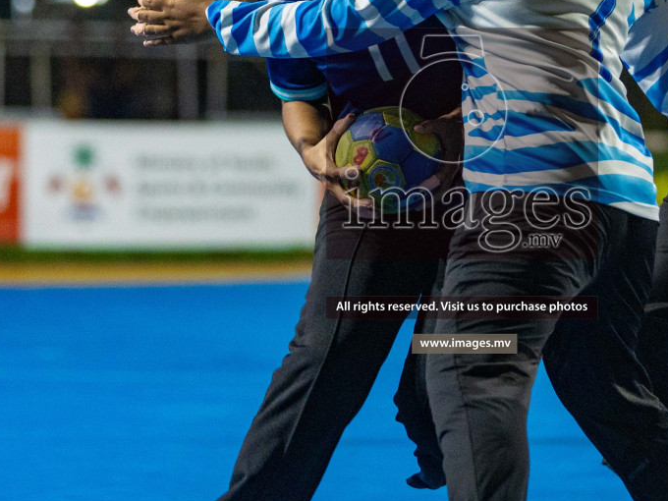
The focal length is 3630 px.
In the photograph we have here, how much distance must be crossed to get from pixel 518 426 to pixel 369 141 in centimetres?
94

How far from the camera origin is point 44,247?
3406 cm

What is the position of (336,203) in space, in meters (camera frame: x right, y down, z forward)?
(0.01, -0.10, 8.03)

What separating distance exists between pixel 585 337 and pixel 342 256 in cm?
61

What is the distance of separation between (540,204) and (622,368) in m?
0.66

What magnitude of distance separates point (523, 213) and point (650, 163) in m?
0.67

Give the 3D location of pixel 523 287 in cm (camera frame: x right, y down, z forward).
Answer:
(37, 7, 716)

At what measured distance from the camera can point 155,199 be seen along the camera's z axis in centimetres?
3439

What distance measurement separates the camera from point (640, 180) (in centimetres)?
747

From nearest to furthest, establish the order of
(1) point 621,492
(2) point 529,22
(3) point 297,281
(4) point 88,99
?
(2) point 529,22 → (1) point 621,492 → (3) point 297,281 → (4) point 88,99

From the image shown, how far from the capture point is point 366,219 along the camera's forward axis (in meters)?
7.87

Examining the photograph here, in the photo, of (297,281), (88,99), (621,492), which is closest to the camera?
(621,492)

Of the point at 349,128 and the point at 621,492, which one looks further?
the point at 621,492

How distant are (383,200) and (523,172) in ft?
2.33

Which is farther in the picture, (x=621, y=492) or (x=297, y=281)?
(x=297, y=281)

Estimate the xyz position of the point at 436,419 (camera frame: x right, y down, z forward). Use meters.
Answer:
(0.21, 0.34, 7.26)

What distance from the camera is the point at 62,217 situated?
34.1m

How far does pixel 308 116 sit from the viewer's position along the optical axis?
8.23m

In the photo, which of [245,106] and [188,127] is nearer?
[188,127]

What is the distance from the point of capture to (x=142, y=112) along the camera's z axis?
3995 centimetres

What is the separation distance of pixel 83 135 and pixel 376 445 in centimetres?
2022

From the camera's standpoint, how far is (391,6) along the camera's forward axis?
7.05 metres

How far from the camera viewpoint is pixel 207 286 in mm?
30957
